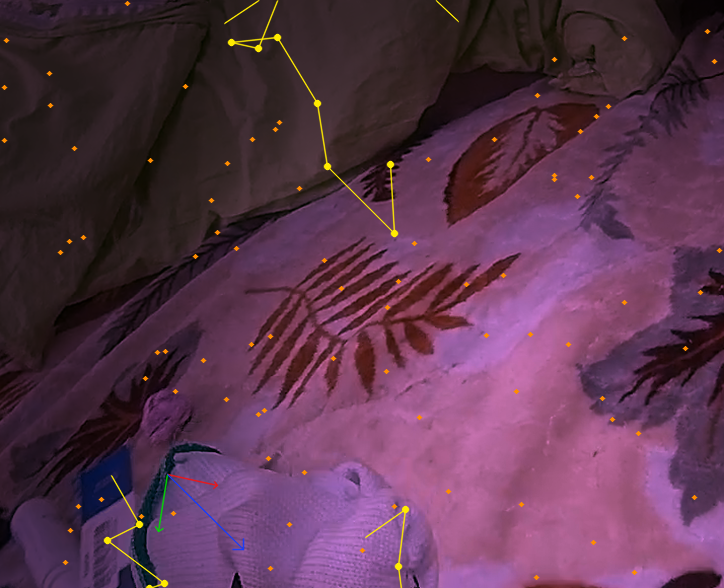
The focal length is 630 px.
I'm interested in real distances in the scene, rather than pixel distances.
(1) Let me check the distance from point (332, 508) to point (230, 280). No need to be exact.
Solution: Close to 34cm.
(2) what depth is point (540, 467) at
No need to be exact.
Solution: I'd say 21cm.
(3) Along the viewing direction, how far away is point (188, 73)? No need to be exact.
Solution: Roughly 51cm.
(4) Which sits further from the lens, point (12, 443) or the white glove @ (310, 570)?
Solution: Point (12, 443), I'd say.
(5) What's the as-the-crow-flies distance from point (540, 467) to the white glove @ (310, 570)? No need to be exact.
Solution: My estimate is 13cm.
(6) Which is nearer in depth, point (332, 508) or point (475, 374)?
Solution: Point (332, 508) is nearer.
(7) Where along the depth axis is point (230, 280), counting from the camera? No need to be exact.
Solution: Somewhere near 44cm.
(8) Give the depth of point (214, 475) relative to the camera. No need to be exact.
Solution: That's 16cm.
